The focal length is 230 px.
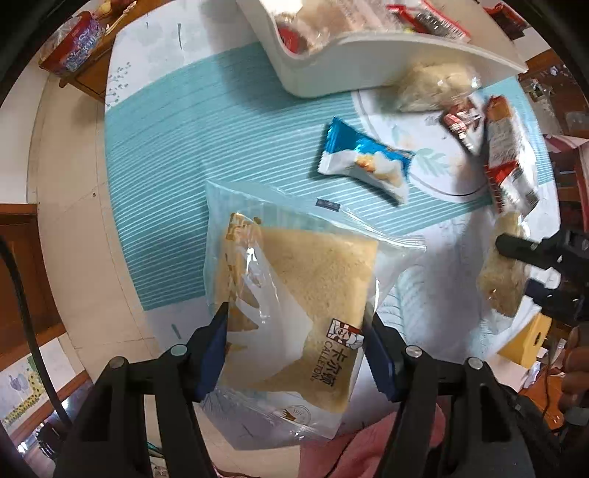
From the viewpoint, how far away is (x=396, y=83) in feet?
0.49

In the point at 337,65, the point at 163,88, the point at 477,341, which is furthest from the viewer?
the point at 477,341

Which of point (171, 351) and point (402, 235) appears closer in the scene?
point (171, 351)

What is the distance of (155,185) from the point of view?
0.552ft

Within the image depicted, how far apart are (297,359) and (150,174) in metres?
0.19

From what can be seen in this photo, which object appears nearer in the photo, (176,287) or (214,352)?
(214,352)

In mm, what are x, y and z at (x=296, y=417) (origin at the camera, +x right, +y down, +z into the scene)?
(2, 99, 107)

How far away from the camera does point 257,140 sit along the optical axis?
0.549ft

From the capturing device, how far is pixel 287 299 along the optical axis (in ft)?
0.34

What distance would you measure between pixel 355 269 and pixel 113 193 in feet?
0.74

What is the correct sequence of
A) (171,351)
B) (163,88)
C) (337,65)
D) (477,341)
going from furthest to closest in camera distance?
(477,341) → (163,88) → (337,65) → (171,351)

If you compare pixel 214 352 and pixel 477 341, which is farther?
pixel 477 341

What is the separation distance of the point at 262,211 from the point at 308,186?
0.224 ft

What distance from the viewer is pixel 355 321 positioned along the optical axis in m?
0.10

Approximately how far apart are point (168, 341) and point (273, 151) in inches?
7.84

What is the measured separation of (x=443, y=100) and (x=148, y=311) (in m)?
0.33

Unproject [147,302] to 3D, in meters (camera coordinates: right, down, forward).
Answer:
(-0.139, 0.051, 0.180)

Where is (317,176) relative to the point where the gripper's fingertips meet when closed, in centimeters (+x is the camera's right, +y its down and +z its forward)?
(2.0, -9.2, 4.2)

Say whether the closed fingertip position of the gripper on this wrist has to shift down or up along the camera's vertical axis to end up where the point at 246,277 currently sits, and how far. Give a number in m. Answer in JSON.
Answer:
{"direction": "up", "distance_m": 0.022}

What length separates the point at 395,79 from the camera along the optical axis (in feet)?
0.46

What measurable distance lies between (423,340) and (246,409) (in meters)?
0.20

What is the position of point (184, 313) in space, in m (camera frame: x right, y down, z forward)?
(-0.098, 0.057, 0.182)

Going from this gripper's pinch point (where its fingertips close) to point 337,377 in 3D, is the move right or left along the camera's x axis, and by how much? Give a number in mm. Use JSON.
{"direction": "right", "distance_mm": 22}

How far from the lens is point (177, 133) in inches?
6.44

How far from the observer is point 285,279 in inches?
4.18

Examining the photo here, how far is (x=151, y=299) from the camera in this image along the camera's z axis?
0.18 metres

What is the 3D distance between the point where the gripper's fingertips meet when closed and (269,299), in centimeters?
3.0
